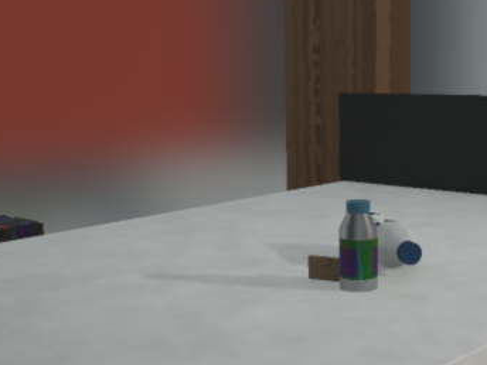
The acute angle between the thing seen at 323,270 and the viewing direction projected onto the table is 60 degrees.
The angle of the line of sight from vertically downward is 82 degrees.
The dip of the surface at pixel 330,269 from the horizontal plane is 90 degrees.
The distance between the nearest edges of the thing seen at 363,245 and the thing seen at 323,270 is 0.005 m.
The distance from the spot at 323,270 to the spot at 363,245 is 0.090 m.
